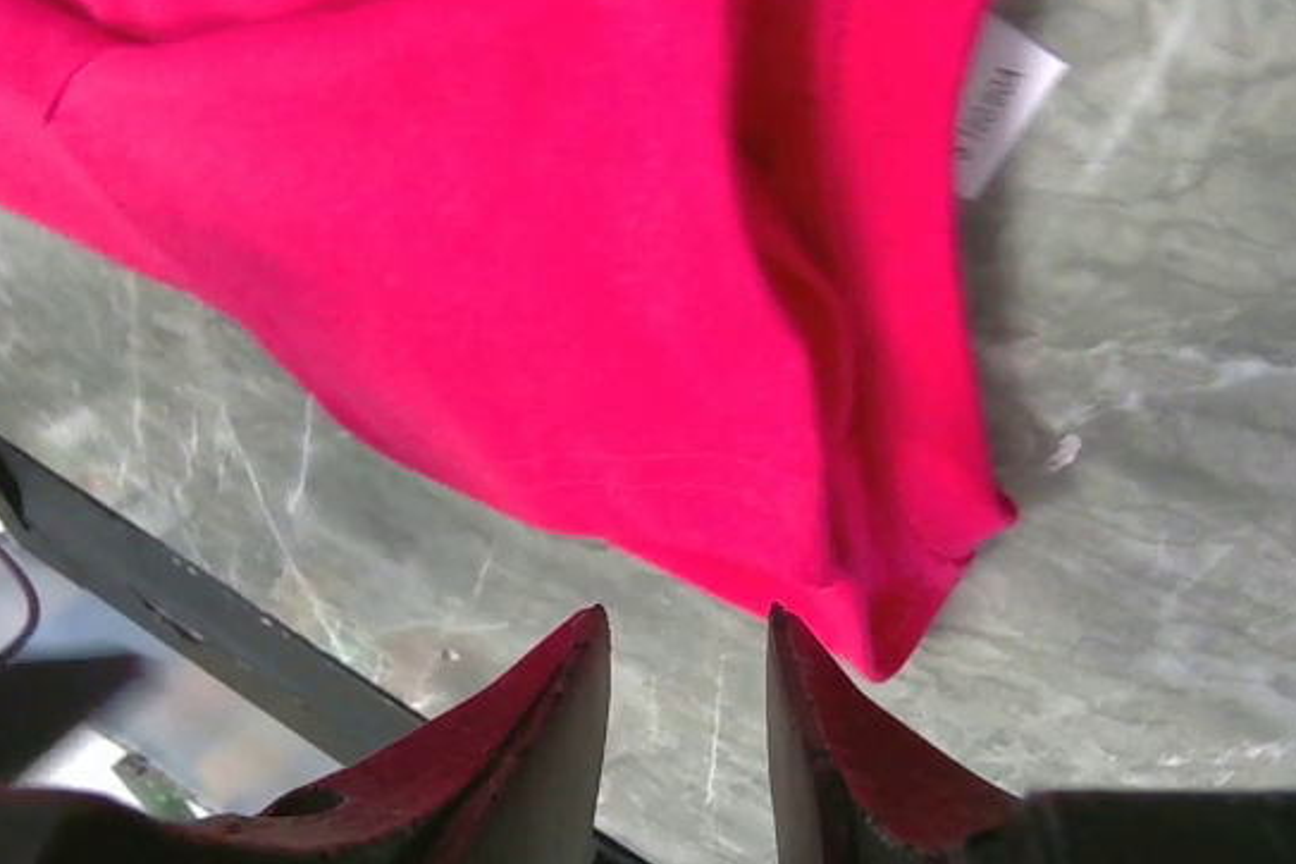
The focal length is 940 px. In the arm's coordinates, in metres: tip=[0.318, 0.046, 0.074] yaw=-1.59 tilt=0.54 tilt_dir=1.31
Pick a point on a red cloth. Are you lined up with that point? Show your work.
Red cloth: pixel (585, 220)
Spot straight below the gripper: (801, 485)
Error right in the image ≈ -0.047 m
Error up in the image ≈ 0.039 m
Image right, in the arm's axes = (cos(yaw), sin(yaw)) = (cos(-1.59), sin(-1.59)) = (-0.019, -1.000)
Image up, in the arm's axes = (-sin(yaw), cos(yaw)) = (1.000, -0.019)
Move = error right · image right + error up · image up = -0.047 · (-0.019, -1.000) + 0.039 · (1.000, -0.019) = (0.040, 0.046) m
New position = tip + move = (0.318, 0.046) + (0.040, 0.046) = (0.358, 0.092) m
Length of the move = √(0.040² + 0.046²) = 0.061 m
Lined up (within 0.02 m)? 0.061 ≥ 0.02, so no
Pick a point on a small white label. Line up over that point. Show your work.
Small white label: pixel (1010, 79)
Spot straight below the gripper: (801, 485)
Error right in the image ≈ 0.020 m
Error up in the image ≈ 0.069 m
Image right, in the arm's axes = (cos(yaw), sin(yaw)) = (cos(-1.59), sin(-1.59)) = (-0.019, -1.000)
Image up, in the arm's axes = (-sin(yaw), cos(yaw)) = (1.000, -0.019)
Move = error right · image right + error up · image up = 0.020 · (-0.019, -1.000) + 0.069 · (1.000, -0.019) = (0.069, -0.021) m
New position = tip + move = (0.318, 0.046) + (0.069, -0.021) = (0.387, 0.025) m
Length of the move = √(0.069² + (-0.021)²) = 0.072 m
Lined up to begin with (within 0.02 m)? 0.072 ≥ 0.02, so no
